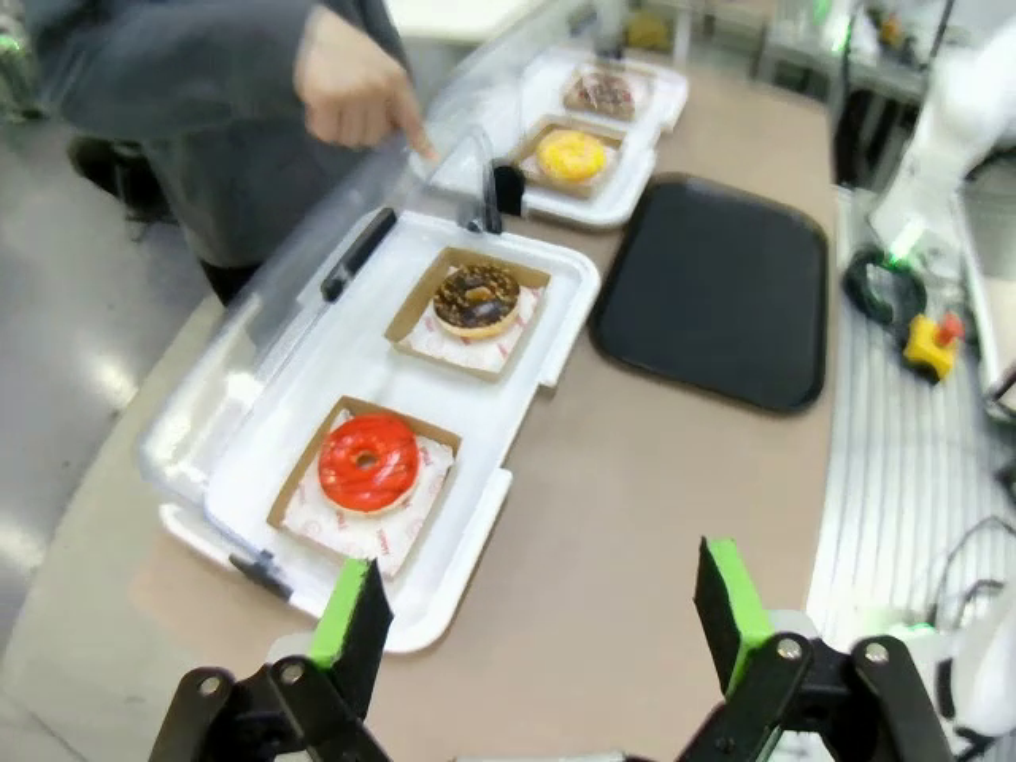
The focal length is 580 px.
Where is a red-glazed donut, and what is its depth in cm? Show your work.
Location: (369, 461)
Opposite edges: (319, 464), (418, 464)
Span in pixels = 418 - 319 = 99 px
Real span ≈ 8.8 cm
Distance = focal length · real span / span in pixels = 580 · 8.8 / 99 = 51.6 cm
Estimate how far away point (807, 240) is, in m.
0.682
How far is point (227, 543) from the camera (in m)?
0.460
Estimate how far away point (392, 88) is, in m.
0.398
